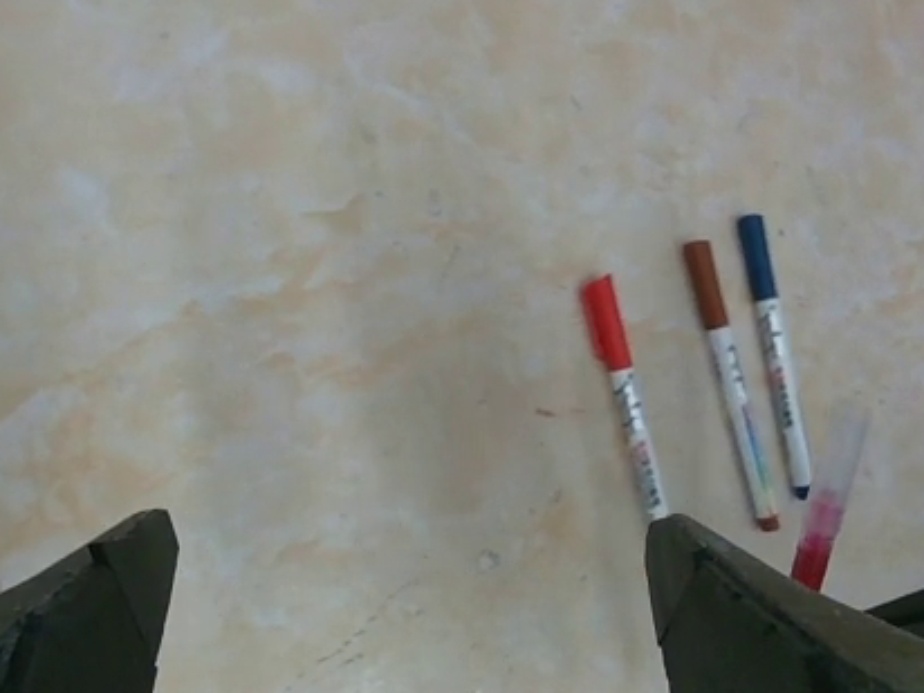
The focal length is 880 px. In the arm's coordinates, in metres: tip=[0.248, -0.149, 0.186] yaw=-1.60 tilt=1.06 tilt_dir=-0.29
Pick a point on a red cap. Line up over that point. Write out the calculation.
Red cap: at (599, 294)
Where the gripper would land: (212, 541)
Gap right in the picture ≈ 0.160 m
Gap up in the picture ≈ 0.106 m
Picture right, in the arm's axes = (cos(yaw), sin(yaw)) = (cos(-1.60), sin(-1.60)) = (-0.029, -1.000)
Picture up, in the arm's axes = (-sin(yaw), cos(yaw)) = (1.000, -0.029)
Move = gap right × picture right + gap up × picture up = 0.160 × (-0.029, -1.000) + 0.106 × (1.000, -0.029) = (0.101, -0.163) m
Goal = tip + move = (0.248, -0.149) + (0.101, -0.163) = (0.349, -0.312) m
Distance to move = √(0.101² + (-0.163)²) = 0.192 m
Lined up to begin with (within 0.02 m)? 0.192 ≥ 0.02, so no
